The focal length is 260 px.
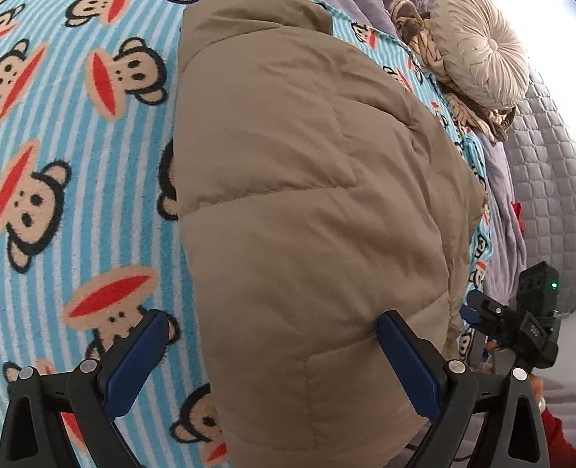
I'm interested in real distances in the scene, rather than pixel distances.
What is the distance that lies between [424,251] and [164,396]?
199 mm

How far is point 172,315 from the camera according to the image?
163mm

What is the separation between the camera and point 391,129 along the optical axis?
0.426ft

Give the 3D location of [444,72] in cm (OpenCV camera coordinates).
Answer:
(42.6, -42.9, 48.8)

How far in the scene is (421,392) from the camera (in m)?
0.068

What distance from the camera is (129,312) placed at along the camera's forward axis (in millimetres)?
146

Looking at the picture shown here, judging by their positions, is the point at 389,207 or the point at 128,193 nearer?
the point at 389,207

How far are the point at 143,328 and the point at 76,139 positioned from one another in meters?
0.150

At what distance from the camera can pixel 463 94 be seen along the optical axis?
519 millimetres

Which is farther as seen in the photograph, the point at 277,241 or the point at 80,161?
the point at 80,161

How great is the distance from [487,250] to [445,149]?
48.1 centimetres

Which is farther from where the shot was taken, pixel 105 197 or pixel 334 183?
pixel 105 197

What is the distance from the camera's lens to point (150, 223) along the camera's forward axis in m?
0.163

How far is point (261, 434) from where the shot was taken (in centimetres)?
11.1

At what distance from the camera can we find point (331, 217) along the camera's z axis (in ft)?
0.356

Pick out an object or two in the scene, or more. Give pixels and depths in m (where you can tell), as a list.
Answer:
- red sleeve (560,445)
- round beige pleated cushion (482,51)
- grey quilted cover (548,188)
- tan padded jacket (304,213): 0.107 m
- knotted cushion (411,22)

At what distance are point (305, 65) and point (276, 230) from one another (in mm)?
91

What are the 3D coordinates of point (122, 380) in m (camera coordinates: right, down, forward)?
(-0.053, 0.048, 0.060)
